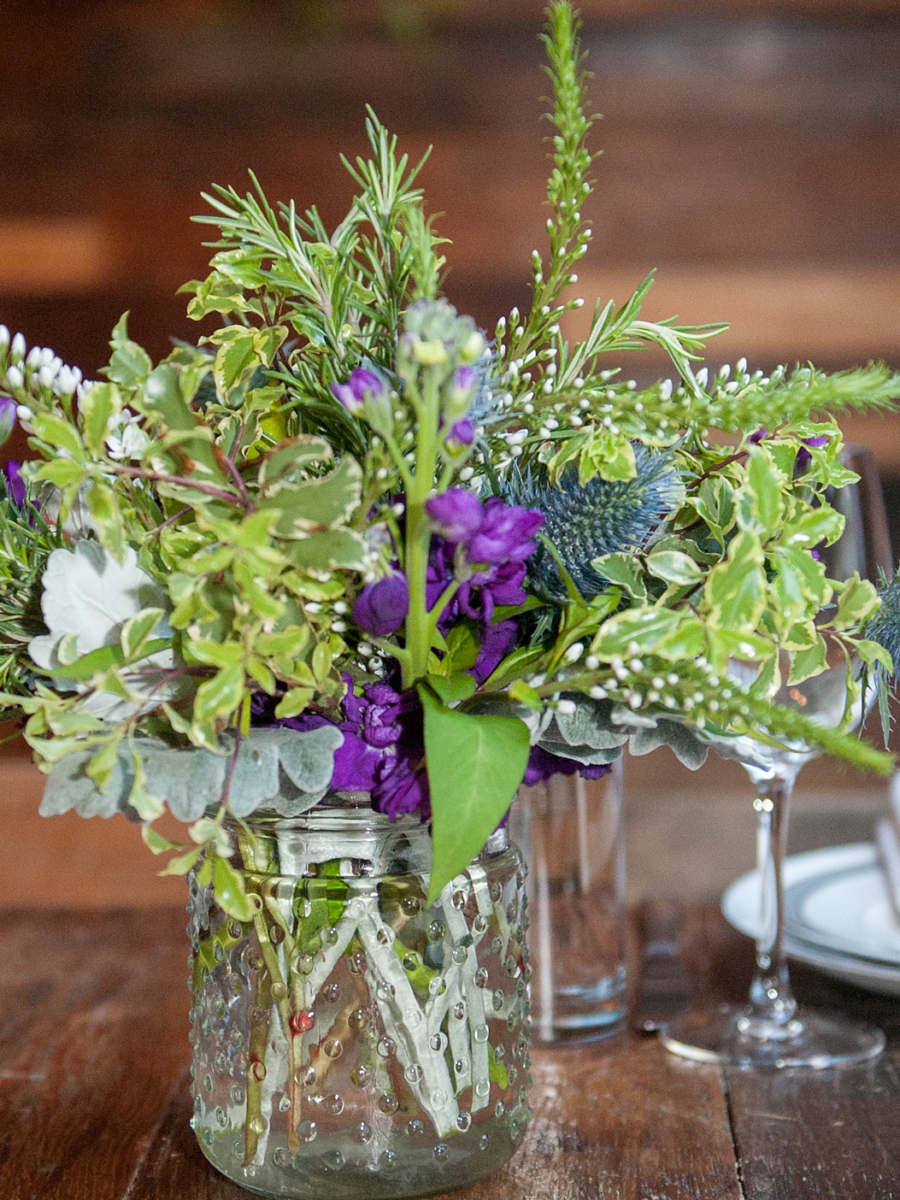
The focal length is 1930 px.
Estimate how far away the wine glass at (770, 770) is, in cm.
86.4
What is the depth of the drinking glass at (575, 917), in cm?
89.0
